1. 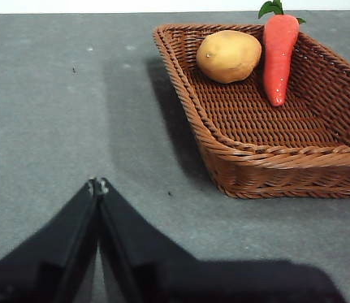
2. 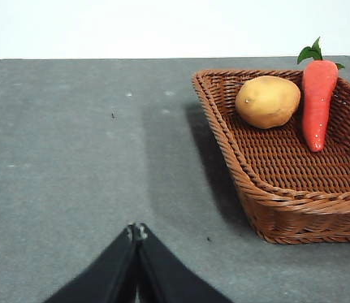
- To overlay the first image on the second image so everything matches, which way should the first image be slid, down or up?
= down
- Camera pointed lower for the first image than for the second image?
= yes
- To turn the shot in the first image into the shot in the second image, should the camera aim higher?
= yes
